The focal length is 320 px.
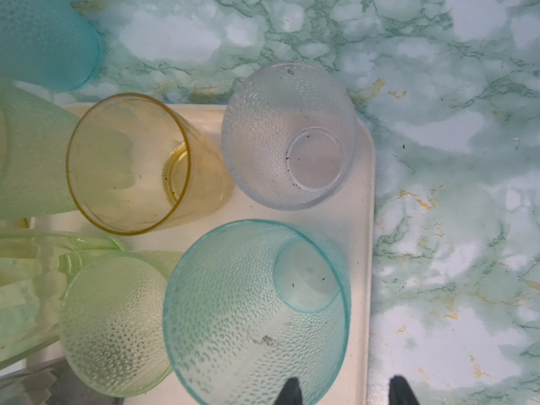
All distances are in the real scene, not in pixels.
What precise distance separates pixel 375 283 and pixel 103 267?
0.173 metres

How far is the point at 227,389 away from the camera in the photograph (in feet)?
0.488

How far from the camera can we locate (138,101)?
0.201 m

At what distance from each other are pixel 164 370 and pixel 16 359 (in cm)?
8.8

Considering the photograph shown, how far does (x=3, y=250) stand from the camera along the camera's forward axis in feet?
0.674

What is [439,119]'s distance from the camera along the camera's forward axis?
8.66 inches

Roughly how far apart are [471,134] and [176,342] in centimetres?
22.3

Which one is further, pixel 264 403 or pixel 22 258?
pixel 22 258

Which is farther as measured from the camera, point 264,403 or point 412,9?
point 412,9

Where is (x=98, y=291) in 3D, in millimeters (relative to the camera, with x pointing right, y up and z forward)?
(-92, -47, 206)

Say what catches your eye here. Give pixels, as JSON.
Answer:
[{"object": "teal tumbler", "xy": [256, 320]}]

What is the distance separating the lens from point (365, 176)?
0.230 meters

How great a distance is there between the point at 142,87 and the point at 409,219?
9.37 inches

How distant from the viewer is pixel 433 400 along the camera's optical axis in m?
0.213

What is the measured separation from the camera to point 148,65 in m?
0.295

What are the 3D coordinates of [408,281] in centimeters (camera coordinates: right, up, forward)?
(10.4, -5.6, 22.2)

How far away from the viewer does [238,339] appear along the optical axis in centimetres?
18.1

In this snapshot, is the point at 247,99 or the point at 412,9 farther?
the point at 412,9
